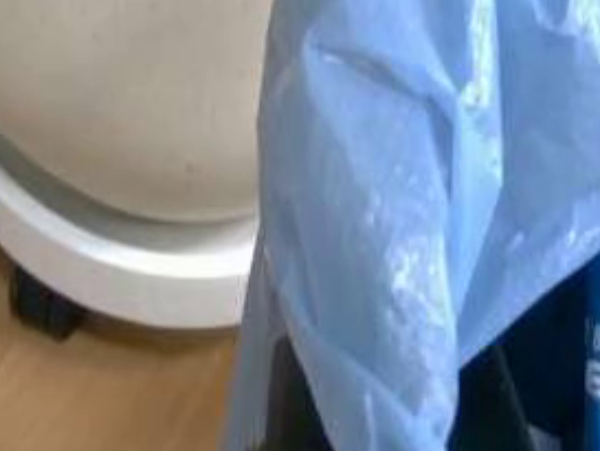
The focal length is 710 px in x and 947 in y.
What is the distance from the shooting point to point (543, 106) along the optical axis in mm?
113

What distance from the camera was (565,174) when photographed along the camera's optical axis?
0.12 metres

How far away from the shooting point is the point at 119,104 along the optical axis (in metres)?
0.41

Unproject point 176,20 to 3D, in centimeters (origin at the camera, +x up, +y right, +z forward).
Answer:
(7.8, -6.3, 37.5)

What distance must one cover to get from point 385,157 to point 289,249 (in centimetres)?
1.7

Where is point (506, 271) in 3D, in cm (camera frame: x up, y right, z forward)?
(-0.6, 3.5, 11.8)

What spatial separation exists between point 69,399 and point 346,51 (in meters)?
0.50

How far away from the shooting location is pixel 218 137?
0.42 metres

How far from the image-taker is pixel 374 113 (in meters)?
0.10

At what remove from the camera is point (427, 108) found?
0.329 feet

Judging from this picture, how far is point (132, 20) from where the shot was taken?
375 millimetres

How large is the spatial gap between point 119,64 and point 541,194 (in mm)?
313

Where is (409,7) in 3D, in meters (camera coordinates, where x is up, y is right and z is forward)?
(0.022, 0.015, 0.100)

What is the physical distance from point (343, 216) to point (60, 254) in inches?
17.32

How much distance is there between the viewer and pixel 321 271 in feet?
0.32

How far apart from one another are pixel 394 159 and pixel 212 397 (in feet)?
1.61

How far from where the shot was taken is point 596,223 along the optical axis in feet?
0.39
